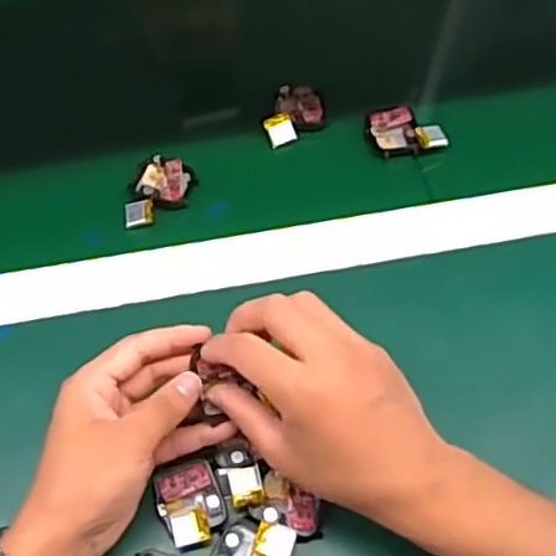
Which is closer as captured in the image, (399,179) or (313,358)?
(313,358)

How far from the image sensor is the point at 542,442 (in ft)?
1.634

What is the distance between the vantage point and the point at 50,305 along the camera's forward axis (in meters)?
0.584

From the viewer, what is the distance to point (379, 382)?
1.245ft

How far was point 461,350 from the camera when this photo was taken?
0.517 meters

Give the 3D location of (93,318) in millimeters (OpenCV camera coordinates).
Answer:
(-132, 29, 531)

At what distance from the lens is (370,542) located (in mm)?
439

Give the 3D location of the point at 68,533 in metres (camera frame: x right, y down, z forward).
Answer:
(-0.107, 0.131, 0.368)

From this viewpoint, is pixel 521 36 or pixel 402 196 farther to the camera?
pixel 521 36

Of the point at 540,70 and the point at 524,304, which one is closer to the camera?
the point at 524,304

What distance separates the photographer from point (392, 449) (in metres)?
0.374

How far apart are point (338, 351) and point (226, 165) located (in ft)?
0.788

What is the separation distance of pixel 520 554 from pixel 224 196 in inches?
12.36

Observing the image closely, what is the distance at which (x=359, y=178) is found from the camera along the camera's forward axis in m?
0.584

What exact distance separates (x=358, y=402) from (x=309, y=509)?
10.1cm

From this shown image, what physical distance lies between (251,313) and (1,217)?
1.679ft

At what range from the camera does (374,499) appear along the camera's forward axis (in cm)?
37.8

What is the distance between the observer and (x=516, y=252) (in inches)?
20.26

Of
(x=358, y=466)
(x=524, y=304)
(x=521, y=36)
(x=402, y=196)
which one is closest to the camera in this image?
(x=358, y=466)

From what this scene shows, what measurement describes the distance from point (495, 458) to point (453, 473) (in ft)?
0.429

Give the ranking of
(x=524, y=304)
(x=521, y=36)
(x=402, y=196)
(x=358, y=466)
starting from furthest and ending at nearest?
1. (x=521, y=36)
2. (x=402, y=196)
3. (x=524, y=304)
4. (x=358, y=466)

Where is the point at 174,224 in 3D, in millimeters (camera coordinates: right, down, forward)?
(-76, -39, 554)

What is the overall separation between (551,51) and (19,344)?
0.905m
